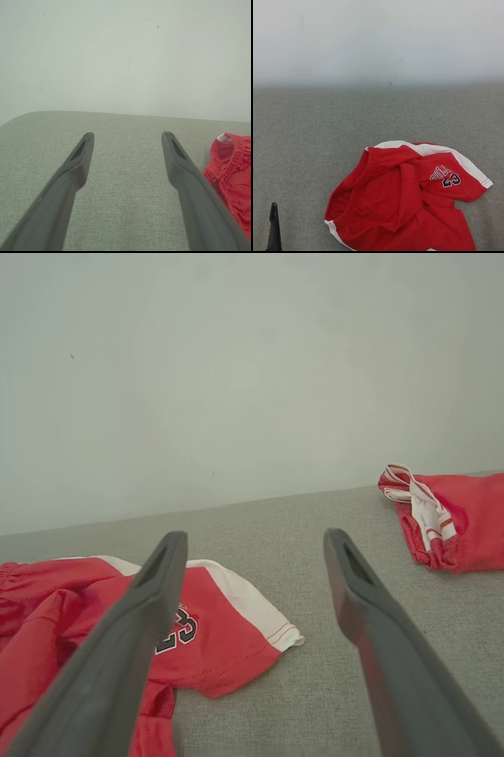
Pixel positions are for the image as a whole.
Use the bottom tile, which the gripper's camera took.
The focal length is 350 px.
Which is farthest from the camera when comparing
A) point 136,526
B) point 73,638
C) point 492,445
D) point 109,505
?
point 109,505

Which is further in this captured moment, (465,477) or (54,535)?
(54,535)

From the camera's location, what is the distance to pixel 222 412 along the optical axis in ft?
1.992

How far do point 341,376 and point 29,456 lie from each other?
59.4 cm

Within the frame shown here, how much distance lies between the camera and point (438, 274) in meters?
0.505

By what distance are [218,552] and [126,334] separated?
0.422 m

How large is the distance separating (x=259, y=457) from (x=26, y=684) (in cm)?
49.7

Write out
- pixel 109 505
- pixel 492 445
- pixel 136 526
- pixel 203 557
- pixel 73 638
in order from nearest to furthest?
1. pixel 73 638
2. pixel 203 557
3. pixel 136 526
4. pixel 492 445
5. pixel 109 505

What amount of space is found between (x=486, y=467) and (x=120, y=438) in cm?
67.0

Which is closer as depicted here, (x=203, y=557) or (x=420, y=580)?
(x=420, y=580)

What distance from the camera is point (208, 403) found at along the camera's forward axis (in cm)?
60.3

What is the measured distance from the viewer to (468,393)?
21.97 inches

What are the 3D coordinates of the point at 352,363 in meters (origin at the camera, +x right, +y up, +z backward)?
(0.163, 0.228, -0.559)

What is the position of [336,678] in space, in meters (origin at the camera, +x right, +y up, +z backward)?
(0.055, -0.113, -0.211)

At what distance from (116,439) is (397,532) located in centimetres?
51.9

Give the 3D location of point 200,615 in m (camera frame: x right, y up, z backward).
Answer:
(-0.037, -0.078, -0.237)

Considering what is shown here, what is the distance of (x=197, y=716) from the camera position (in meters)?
0.207

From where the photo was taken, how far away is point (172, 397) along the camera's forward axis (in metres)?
0.605

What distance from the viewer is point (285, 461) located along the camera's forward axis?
63.0 centimetres

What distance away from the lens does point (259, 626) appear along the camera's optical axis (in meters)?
0.237

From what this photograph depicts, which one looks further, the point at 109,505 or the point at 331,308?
the point at 109,505

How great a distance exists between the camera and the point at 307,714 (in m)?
0.195

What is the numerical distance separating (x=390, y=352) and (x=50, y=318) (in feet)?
1.814
